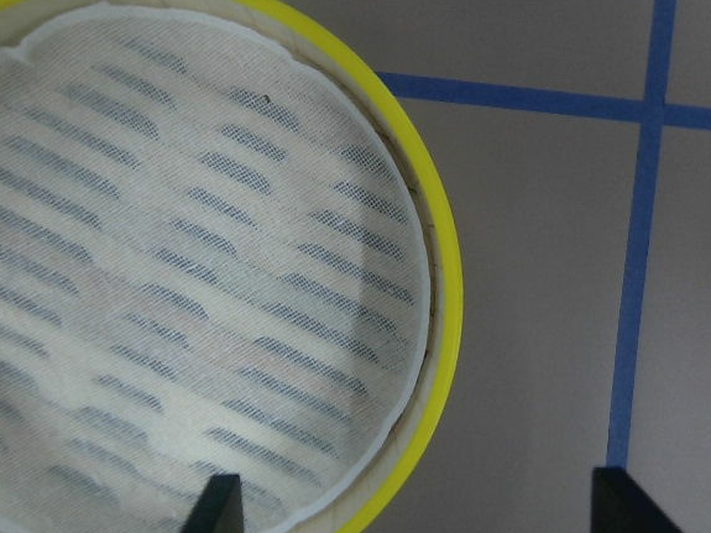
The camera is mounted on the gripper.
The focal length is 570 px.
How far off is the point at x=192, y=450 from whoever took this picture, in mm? Roughly 233mm from the viewpoint.
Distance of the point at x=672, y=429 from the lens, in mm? Roughly 256mm.
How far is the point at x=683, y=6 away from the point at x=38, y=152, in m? 0.277m
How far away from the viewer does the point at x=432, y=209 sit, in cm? Roughly 19.4cm.
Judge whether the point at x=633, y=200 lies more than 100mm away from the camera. Yes.
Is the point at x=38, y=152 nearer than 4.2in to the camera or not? No.
